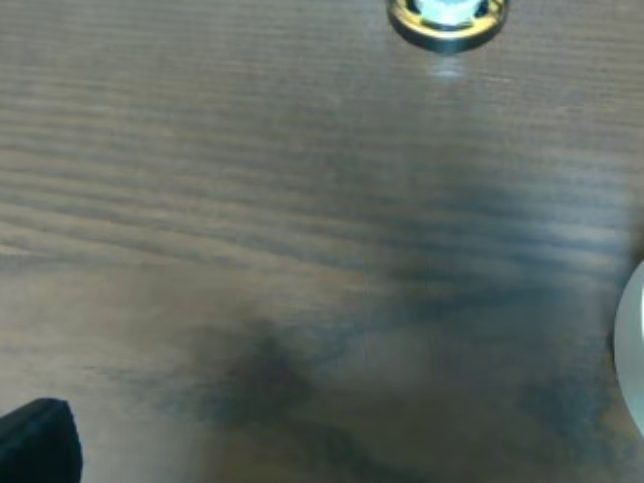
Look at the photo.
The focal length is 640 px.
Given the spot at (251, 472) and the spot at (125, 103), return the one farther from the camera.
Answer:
the spot at (125, 103)
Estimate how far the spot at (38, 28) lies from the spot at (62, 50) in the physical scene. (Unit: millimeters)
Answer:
around 16 mm
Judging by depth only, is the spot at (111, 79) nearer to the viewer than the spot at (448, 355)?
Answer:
no
